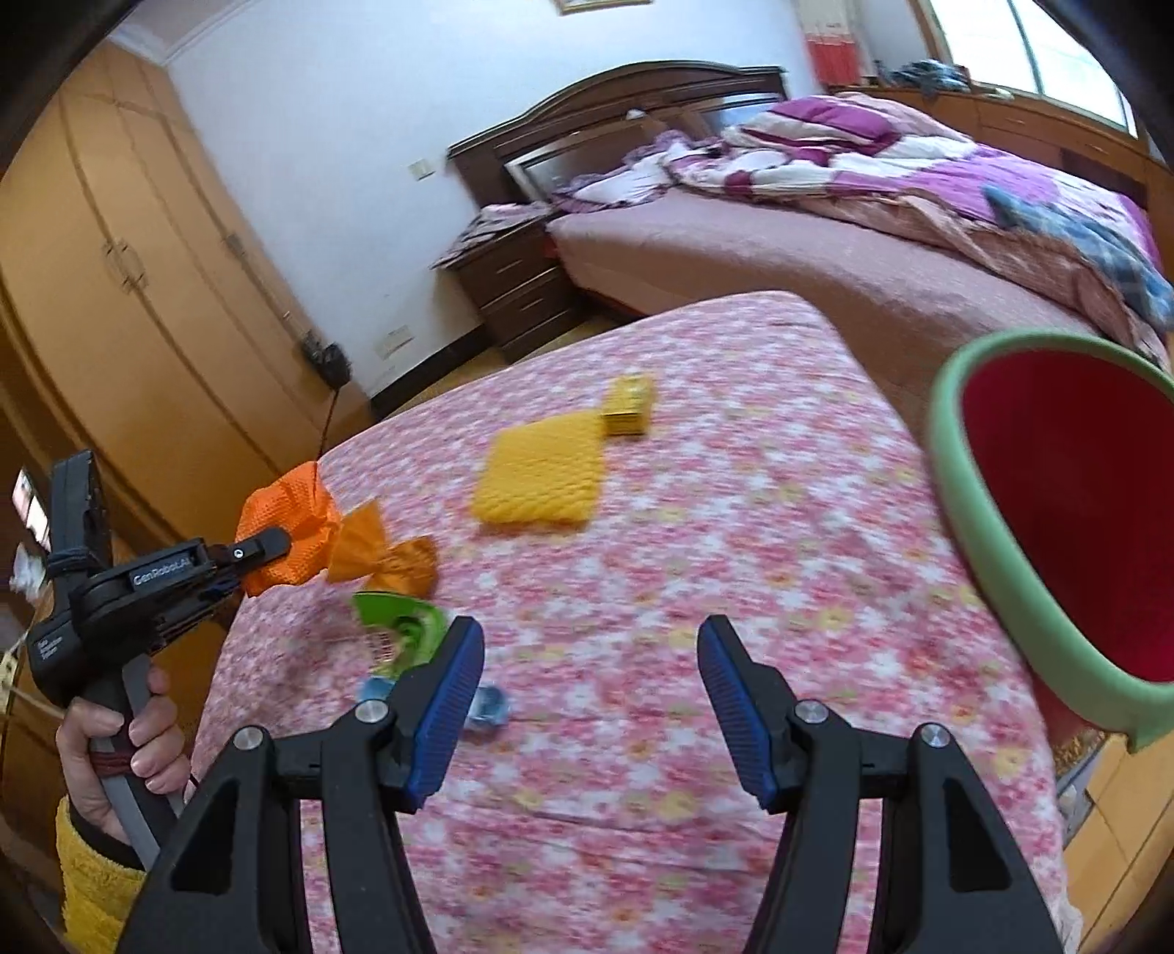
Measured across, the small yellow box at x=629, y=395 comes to 3.1cm.
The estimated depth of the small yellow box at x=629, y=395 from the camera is 28.0cm.
